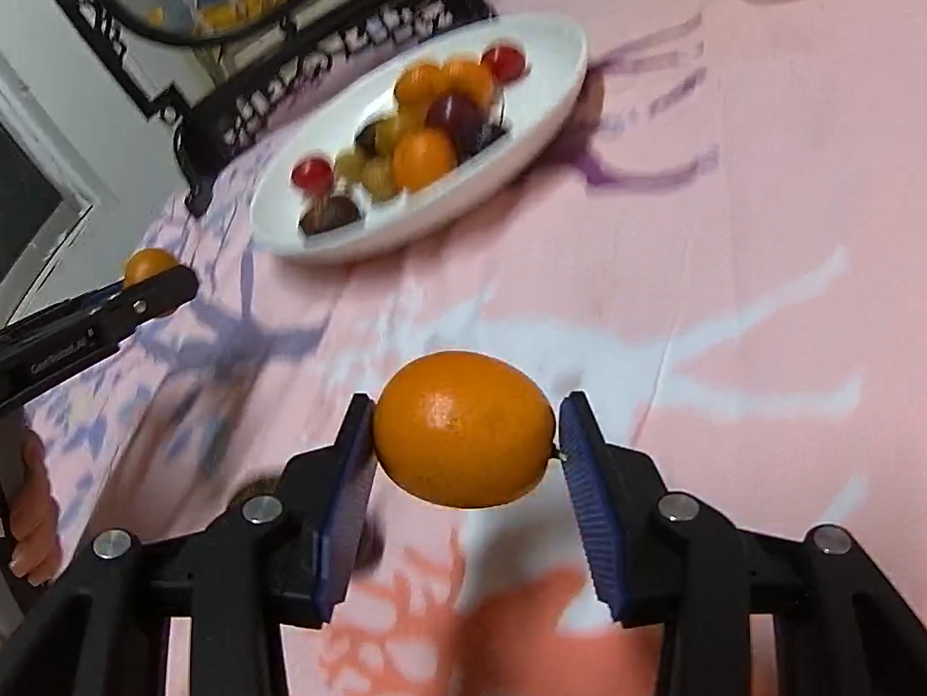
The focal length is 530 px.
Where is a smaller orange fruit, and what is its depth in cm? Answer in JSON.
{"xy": [425, 155], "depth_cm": 28.1}
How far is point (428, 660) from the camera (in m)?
0.136
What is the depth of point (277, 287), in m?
0.331
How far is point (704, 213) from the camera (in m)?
0.210
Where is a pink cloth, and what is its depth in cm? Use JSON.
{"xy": [842, 249], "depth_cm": 16.3}
